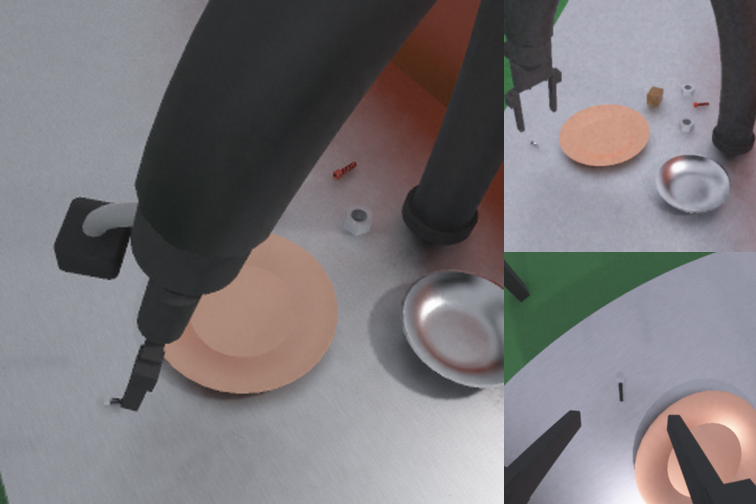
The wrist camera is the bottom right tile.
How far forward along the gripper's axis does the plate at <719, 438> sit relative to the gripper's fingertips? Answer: about 7.2cm
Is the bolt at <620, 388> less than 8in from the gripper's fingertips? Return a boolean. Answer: true
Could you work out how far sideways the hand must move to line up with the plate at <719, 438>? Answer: 12.4cm right
